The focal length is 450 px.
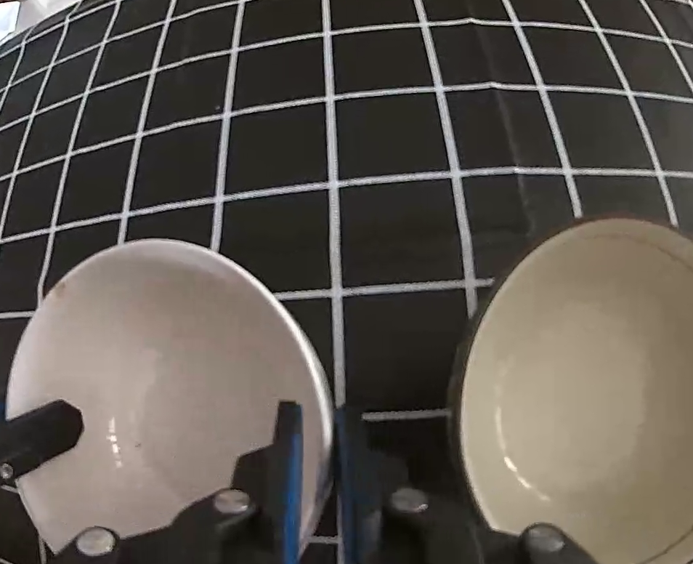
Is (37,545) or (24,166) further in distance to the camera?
(24,166)

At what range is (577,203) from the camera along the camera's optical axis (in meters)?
0.170

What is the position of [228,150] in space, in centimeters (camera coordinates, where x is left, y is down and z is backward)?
(5.5, -6.3, -19.9)

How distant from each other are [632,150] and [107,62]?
30.9 cm

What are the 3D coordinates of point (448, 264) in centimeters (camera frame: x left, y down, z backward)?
(-4.0, -0.7, -17.0)

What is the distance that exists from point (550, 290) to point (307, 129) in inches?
5.09

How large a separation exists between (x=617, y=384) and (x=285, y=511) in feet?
0.381

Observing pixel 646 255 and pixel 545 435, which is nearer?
pixel 646 255

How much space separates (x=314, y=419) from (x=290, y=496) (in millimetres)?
29

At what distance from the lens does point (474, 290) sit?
0.166 meters

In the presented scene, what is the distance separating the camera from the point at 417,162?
0.604ft

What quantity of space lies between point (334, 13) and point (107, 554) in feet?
0.838

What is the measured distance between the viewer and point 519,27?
19.9cm

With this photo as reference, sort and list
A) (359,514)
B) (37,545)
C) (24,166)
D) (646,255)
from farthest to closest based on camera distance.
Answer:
1. (24,166)
2. (37,545)
3. (646,255)
4. (359,514)

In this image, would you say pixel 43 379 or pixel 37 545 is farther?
pixel 37 545

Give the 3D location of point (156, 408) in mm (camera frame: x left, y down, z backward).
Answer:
(70, 47, -148)

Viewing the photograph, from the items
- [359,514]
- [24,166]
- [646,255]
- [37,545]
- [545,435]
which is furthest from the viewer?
[24,166]

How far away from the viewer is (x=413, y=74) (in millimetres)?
197

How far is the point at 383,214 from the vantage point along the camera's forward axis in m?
0.179

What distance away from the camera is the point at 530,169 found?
6.96 inches

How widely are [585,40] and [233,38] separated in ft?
0.649

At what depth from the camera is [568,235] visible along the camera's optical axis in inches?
4.33

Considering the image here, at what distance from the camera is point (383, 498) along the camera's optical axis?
80mm
